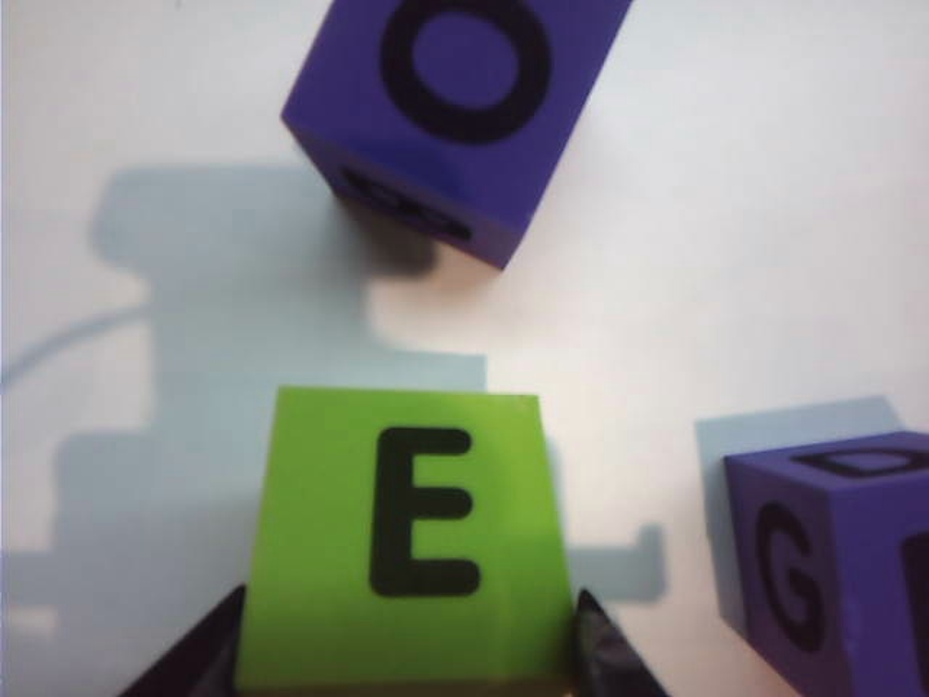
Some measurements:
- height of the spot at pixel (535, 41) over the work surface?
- 5.2 cm
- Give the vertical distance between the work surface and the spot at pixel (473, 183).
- 5.2 cm
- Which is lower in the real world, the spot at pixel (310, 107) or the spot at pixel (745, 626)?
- the spot at pixel (745, 626)
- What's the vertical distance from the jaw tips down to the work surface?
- 7.8 cm
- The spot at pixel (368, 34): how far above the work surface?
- 5.2 cm
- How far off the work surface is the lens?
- 17.4 cm
